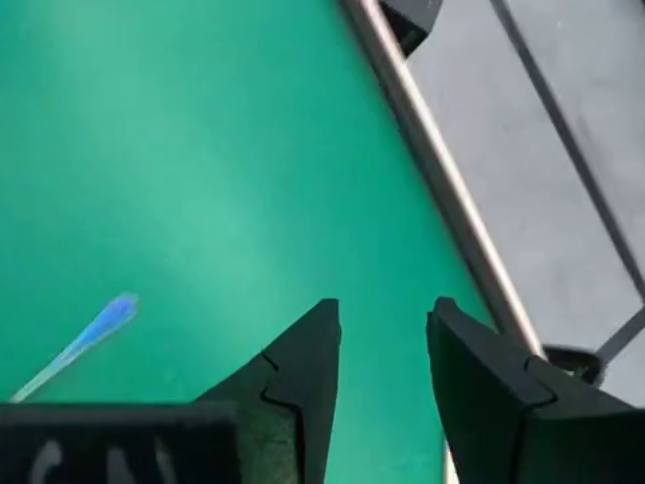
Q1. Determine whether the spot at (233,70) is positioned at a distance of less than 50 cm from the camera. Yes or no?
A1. Yes.

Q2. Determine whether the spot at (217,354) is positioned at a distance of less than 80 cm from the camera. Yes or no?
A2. Yes.

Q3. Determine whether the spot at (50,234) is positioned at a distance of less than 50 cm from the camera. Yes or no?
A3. Yes.

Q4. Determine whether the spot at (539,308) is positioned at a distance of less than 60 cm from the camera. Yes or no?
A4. No.

